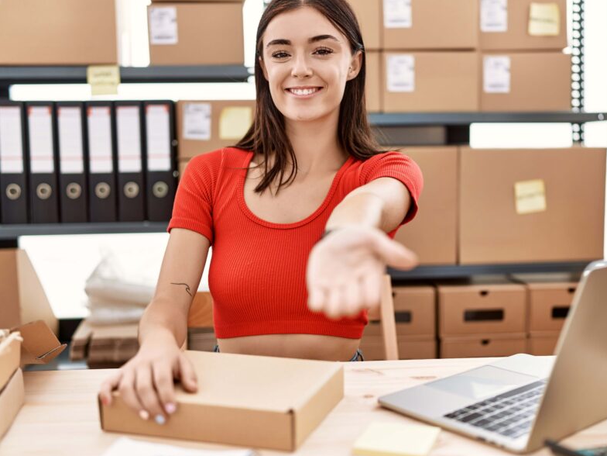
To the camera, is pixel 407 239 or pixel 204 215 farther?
pixel 407 239

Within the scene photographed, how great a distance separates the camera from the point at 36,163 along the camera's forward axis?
1.85 metres

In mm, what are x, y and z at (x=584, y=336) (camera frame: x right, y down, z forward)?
(279, 108, 616)

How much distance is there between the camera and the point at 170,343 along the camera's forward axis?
33.7 inches

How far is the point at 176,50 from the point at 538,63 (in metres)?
1.12

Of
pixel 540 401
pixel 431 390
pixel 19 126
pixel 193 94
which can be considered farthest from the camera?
pixel 193 94

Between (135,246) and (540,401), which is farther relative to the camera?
(135,246)

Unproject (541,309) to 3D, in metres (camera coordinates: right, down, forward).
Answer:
(0.76, 0.26, 1.97)

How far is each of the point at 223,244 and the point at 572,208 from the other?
4.11ft

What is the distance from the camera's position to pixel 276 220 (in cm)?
123

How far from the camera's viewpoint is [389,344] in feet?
4.74

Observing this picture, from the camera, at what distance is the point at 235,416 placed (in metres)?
0.68

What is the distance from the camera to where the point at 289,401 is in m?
0.69

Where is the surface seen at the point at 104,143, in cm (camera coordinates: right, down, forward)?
(-58, -25, 186)

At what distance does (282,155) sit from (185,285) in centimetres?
35

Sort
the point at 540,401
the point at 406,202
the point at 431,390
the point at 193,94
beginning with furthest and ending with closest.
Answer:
the point at 193,94 > the point at 406,202 > the point at 431,390 > the point at 540,401

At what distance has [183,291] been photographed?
1136 millimetres

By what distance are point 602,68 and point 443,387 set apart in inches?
81.1

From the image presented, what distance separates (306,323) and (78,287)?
148cm

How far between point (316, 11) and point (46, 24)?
999mm

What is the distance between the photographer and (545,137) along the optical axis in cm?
245

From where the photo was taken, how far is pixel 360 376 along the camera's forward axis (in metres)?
0.93
